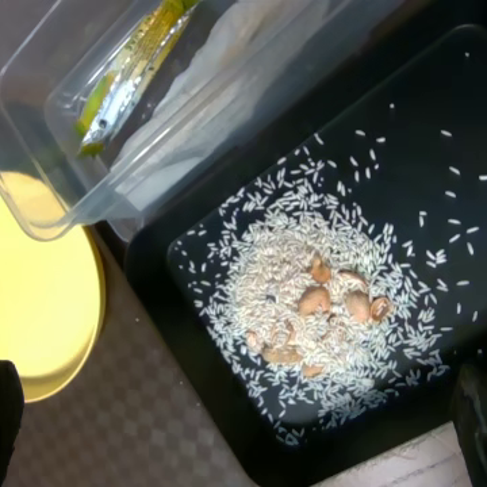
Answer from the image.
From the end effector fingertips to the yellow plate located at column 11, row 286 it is 33 centimetres.
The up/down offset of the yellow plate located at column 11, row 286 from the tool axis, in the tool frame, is 12 centimetres down.
